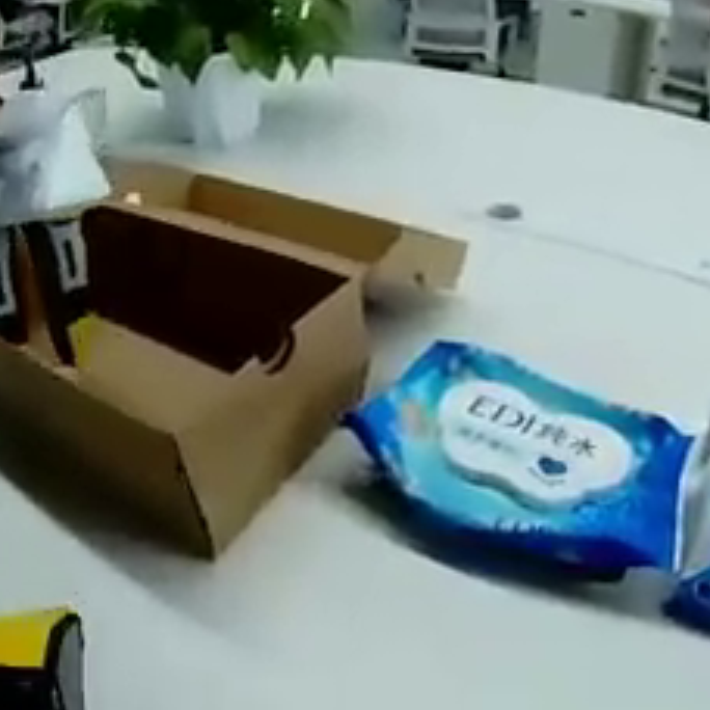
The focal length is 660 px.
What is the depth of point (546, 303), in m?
0.531
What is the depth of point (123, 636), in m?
0.259
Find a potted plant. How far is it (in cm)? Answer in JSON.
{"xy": [216, 4], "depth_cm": 70.8}
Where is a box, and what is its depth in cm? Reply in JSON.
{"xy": [228, 347], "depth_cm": 44.1}
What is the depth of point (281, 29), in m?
0.772
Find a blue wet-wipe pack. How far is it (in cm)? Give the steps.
Pixel: (512, 462)
Edges: (347, 415), (677, 494)
Size in pixels = √((677 - 347)² + (494 - 415)²) = 339 px
Actual size ≈ 17.3 cm
Depth = focal length · actual size / size in pixels = 660 · 17.3 / 339 = 33.7 cm
